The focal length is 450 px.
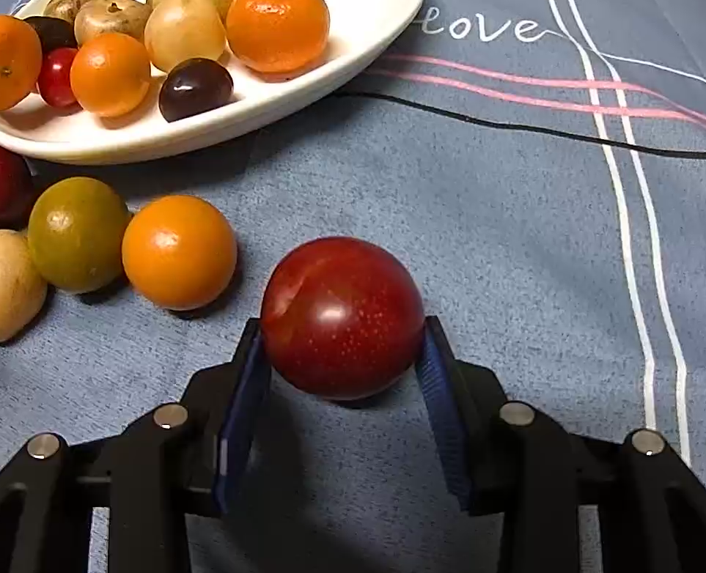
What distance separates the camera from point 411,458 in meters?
0.116

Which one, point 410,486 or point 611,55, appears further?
point 611,55

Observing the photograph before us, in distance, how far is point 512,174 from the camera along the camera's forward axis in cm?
15.8

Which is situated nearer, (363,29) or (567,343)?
(567,343)

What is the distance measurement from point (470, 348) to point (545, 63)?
145 mm

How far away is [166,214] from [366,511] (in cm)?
9.9

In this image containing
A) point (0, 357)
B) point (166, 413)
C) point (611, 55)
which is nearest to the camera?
point (166, 413)

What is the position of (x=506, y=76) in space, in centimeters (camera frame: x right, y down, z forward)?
(7.2, -9.4, 18.2)

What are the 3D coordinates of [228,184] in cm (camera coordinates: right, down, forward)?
(-4.7, -3.7, 16.0)

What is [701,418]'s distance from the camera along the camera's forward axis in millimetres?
111

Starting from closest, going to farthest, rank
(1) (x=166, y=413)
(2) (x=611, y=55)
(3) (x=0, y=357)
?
1. (1) (x=166, y=413)
2. (3) (x=0, y=357)
3. (2) (x=611, y=55)

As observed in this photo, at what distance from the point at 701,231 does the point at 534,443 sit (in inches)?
5.27

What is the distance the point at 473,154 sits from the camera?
0.535 feet

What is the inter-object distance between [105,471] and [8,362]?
0.322ft

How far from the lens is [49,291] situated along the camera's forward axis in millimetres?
142

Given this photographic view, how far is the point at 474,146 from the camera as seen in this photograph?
0.165 meters

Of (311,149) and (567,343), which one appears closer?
(567,343)

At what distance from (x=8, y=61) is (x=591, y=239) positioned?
0.246 meters

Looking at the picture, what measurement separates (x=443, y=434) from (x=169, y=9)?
194 mm

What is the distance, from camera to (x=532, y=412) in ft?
0.264

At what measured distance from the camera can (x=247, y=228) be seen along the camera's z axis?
0.153m

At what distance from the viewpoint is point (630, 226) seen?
14.5 cm

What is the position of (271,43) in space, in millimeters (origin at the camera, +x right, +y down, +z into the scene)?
(-33, -97, 161)
